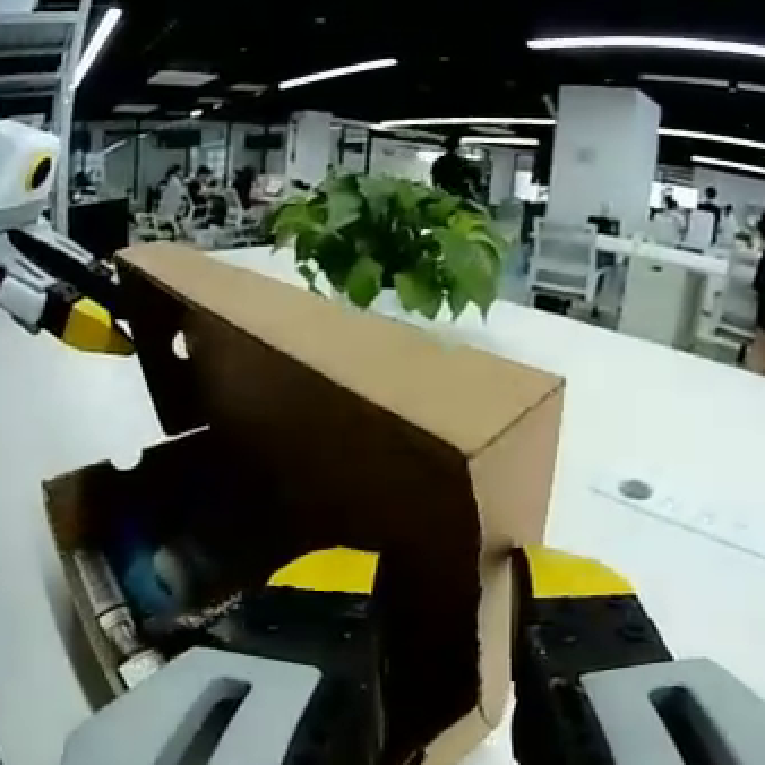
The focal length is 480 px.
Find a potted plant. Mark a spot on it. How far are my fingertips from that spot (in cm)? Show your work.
Where the fingertips would meet: pixel (484, 515), depth ≈ 12.8 cm
Potted plant: pixel (365, 231), depth ≈ 63.8 cm
Forward = object depth - fingertip depth = 63.8 - 12.8 = 51.0 cm
Right of the fingertips ≈ -11.9 cm
Down from the fingertips ≈ -17.5 cm
Total distance = √(forward² + right² + down²) = √(51.0² + (-11.9)² + (-17.5)²) = 55.2 cm
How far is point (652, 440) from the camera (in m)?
0.58
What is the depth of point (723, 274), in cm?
270.2
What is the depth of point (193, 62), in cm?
454.3
